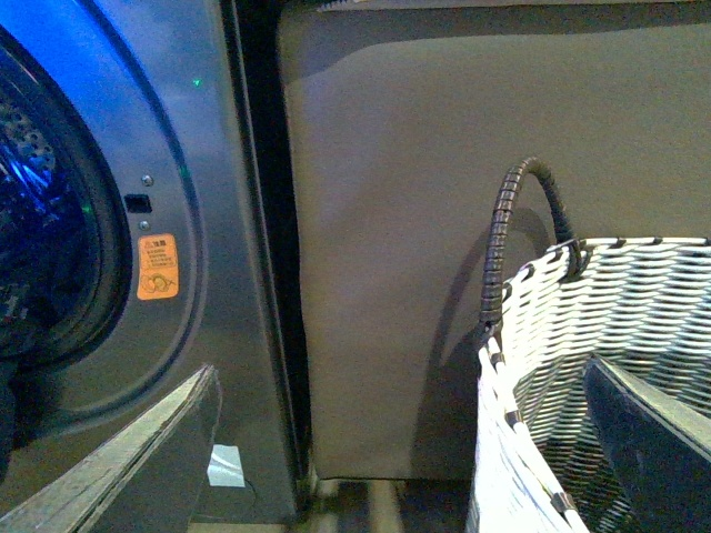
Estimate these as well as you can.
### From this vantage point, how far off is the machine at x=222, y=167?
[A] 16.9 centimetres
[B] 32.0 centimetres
B

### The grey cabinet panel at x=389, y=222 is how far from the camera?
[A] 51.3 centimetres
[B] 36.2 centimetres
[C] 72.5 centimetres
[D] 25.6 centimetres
B

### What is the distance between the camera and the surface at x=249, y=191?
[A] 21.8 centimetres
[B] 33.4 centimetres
B

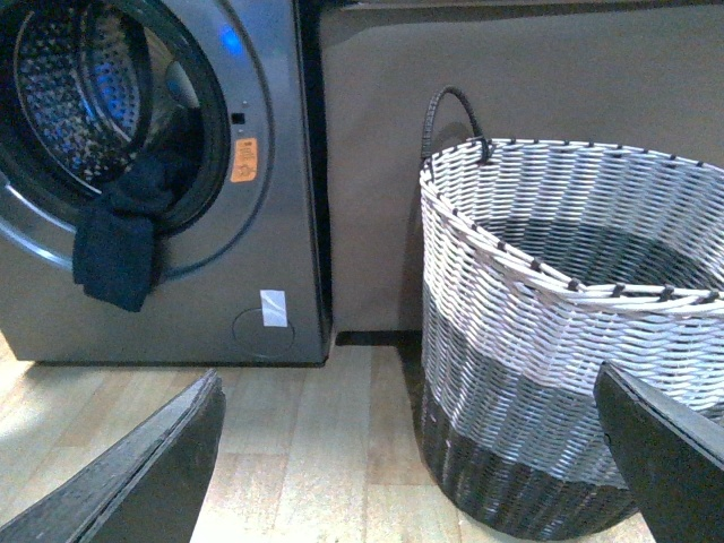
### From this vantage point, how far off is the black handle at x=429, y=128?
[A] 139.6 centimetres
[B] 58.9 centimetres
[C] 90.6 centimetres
B

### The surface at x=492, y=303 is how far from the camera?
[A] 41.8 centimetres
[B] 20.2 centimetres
A

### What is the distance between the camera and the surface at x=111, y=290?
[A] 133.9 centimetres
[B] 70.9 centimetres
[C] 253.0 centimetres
B

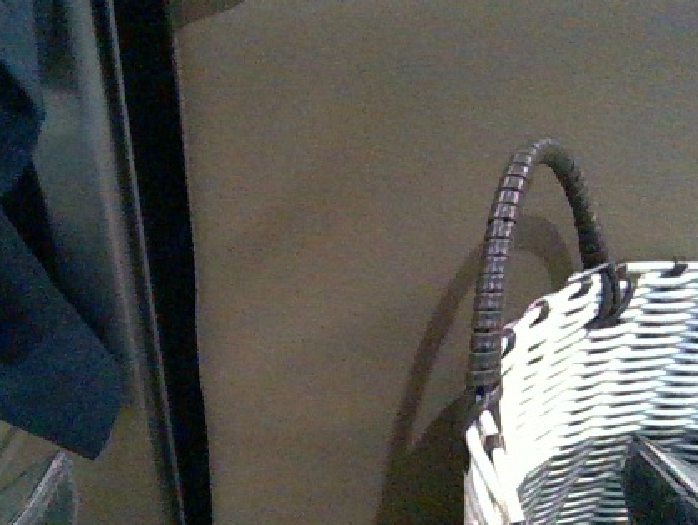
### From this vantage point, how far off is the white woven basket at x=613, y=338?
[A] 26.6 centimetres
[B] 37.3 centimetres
B

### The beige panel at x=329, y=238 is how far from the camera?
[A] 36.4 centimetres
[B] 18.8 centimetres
A

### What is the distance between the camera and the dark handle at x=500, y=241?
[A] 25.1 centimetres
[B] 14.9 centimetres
A

